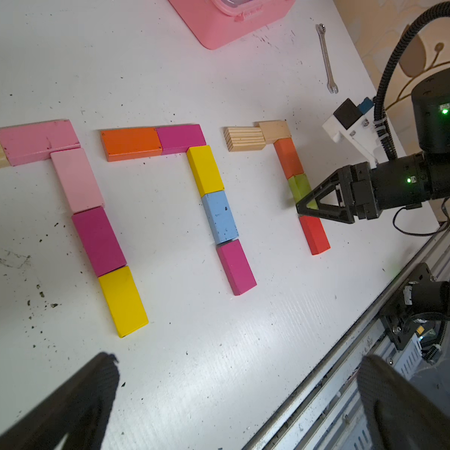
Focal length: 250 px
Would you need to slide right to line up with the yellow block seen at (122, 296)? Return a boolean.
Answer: false
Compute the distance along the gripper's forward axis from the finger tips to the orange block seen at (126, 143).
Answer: about 227 mm
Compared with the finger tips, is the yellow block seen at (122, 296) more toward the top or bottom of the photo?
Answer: top
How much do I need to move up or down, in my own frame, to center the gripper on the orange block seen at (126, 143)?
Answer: 37 mm up
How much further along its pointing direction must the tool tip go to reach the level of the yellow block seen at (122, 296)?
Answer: about 124 mm
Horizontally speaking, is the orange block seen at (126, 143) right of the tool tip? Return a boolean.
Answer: false
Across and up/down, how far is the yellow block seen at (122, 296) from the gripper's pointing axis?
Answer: 113 mm left / 79 mm down
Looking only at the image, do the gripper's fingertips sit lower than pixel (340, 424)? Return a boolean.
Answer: false
